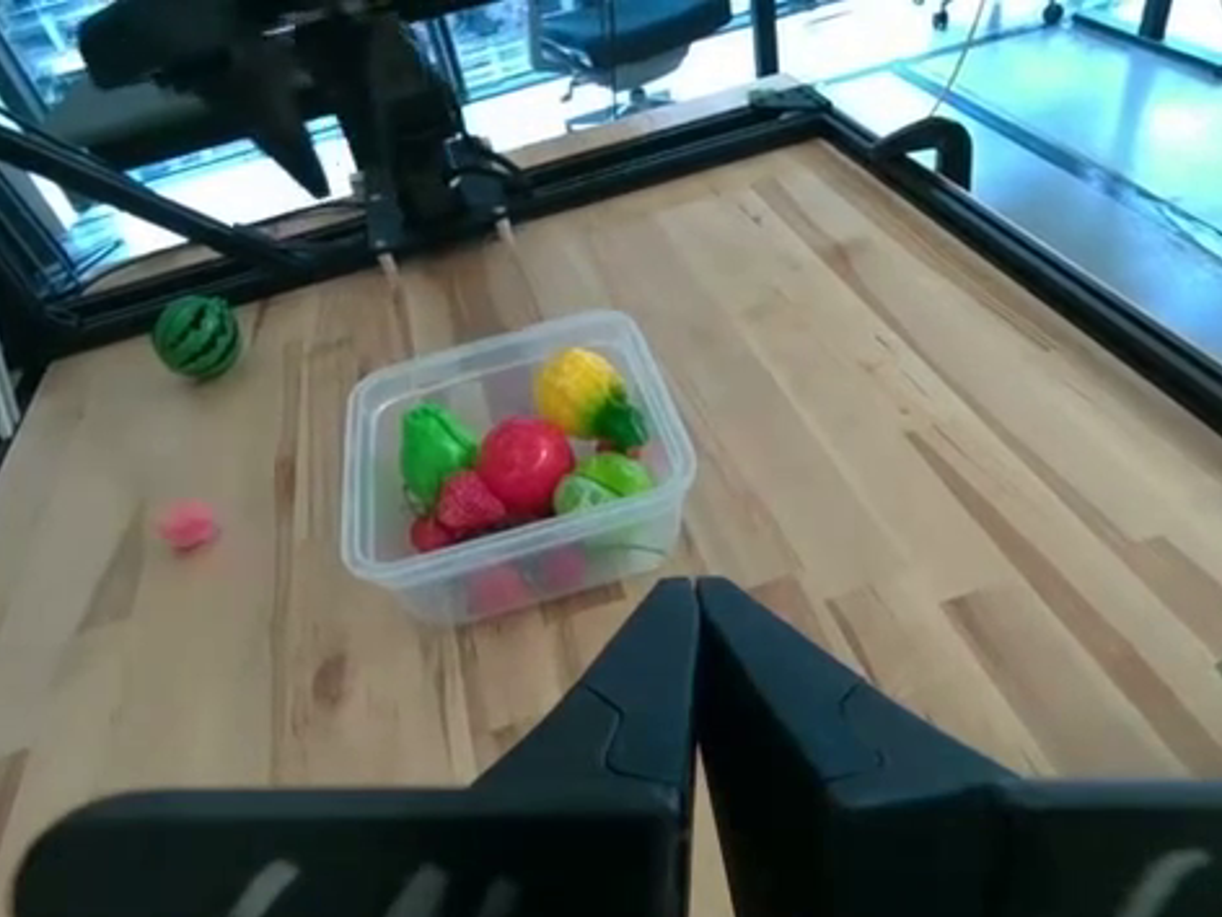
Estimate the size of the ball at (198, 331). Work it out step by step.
Physical size ≈ 6.2 cm
Edge pixels: (198, 296), (198, 379)
Apparent size = 379 − 296 = 83 px
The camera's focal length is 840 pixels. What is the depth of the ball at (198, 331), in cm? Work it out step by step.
Depth = focal length × physical size / apparent size = 840 × 6.2 / 83 = 62.7 cm
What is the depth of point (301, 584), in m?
0.460
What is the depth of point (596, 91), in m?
2.943
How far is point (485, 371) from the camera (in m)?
0.496
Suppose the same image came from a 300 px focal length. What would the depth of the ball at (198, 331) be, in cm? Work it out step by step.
Depth = focal length × physical size / apparent size = 300 × 6.2 / 83 = 22.4 cm
